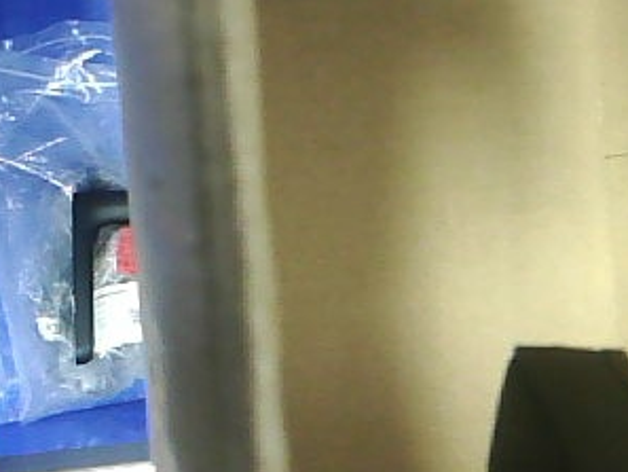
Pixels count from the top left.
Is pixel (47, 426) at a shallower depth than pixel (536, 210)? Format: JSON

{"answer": false}

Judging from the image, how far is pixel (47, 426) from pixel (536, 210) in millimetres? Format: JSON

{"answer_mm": 546}

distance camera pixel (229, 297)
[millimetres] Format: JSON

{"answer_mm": 70}

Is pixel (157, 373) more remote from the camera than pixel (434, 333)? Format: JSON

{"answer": false}

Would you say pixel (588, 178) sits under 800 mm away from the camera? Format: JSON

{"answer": true}

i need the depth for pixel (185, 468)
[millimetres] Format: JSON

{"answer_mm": 73}

